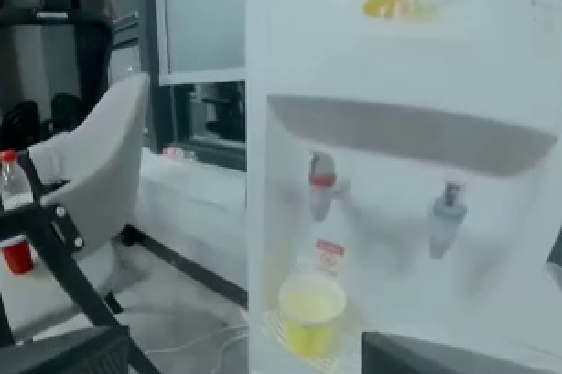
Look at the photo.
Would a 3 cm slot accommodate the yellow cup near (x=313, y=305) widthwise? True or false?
False

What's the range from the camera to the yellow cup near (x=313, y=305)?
Looks like 30 cm.

